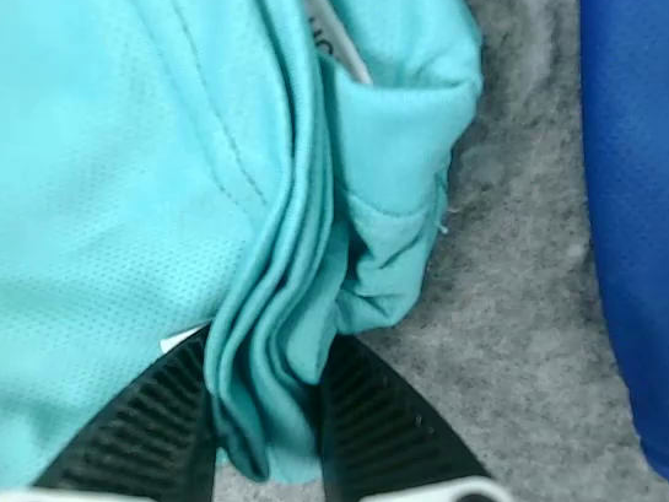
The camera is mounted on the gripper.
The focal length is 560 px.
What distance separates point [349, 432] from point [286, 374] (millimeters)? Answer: Best guess: 19 millimeters.
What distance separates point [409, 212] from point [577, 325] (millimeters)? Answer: Best guess: 50 millimeters.
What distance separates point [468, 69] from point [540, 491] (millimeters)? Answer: Best guess: 99 millimeters.
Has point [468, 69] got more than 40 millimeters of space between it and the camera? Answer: yes
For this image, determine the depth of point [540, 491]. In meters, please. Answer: It's roughly 0.133 meters from the lens.
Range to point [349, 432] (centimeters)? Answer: Roughly 9.5 centimeters from the viewpoint.
